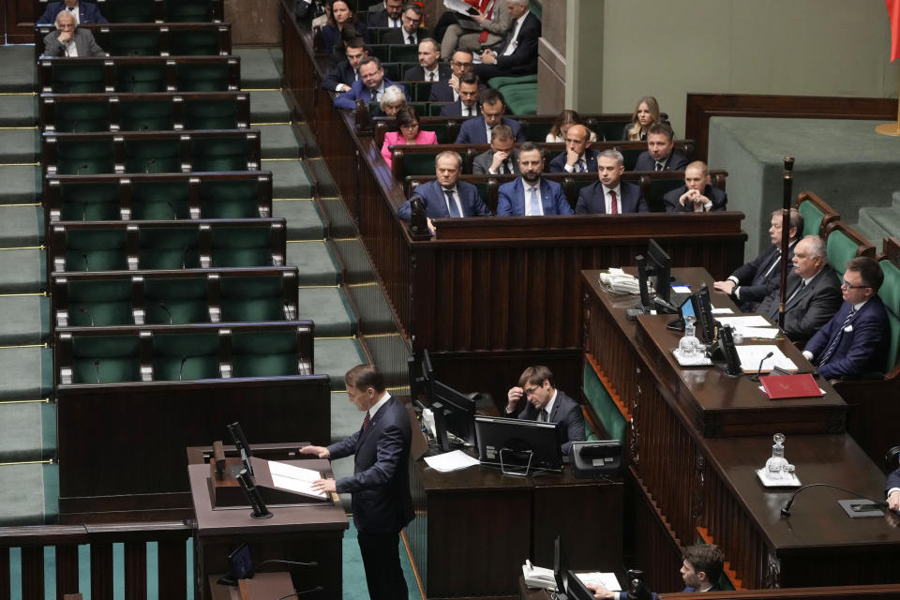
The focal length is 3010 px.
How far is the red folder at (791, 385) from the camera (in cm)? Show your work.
Edges: (759, 388), (818, 385)
Actual size: about 19.5 cm
Apparent size = sqrt((818 - 759)^2 + (388 - 385)^2) = 59 px
Depth = focal length * actual size / apparent size = 3010 * 19.5 / 59 = 994.8 cm
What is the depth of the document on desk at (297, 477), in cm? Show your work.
Edges: (271, 480), (327, 494)
Actual size: about 18.7 cm
Apparent size = sqrt((327 - 271)^2 + (494 - 480)^2) = 58 px
Depth = focal length * actual size / apparent size = 3010 * 18.7 / 58 = 970.5 cm
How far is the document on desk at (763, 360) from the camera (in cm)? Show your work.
Edges: (740, 366), (796, 365)
Actual size: about 19.6 cm
Apparent size = sqrt((796 - 740)^2 + (366 - 365)^2) = 56 px
Depth = focal length * actual size / apparent size = 3010 * 19.6 / 56 = 1053.5 cm
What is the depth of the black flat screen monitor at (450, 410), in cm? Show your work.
Edges: (447, 385), (447, 449)
Actual size: about 24.2 cm
Apparent size = 449 - 385 = 64 px
Depth = focal length * actual size / apparent size = 3010 * 24.2 / 64 = 1138.2 cm
